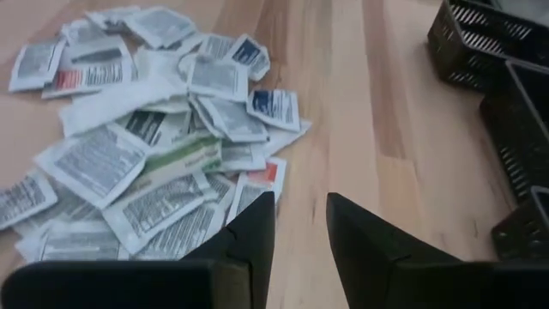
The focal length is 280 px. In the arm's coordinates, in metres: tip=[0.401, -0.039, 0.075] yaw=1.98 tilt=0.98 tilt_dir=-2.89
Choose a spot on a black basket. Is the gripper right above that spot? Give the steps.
Black basket: at (479, 37)
Going straight down, the gripper lands at: (261, 258)
Error right in the picture ≈ 0.284 m
Error up in the picture ≈ 0.298 m
Picture right, in the arm's axes = (cos(yaw), sin(yaw)) = (cos(1.98), sin(1.98)) = (-0.398, 0.917)
Picture up, in the arm's axes = (-sin(yaw), cos(yaw)) = (-0.917, -0.398)
Move = error right * picture right + error up * picture up = 0.284 * (-0.398, 0.917) + 0.298 * (-0.917, -0.398) = (-0.386, 0.142) m
Target = tip + move = (0.401, -0.039) + (-0.386, 0.142) = (0.015, 0.103) m
Length of the move = sqrt((-0.386)^2 + 0.142^2) = 0.411 m
Lined up (within 0.02 m)? 0.411 >= 0.02, so no
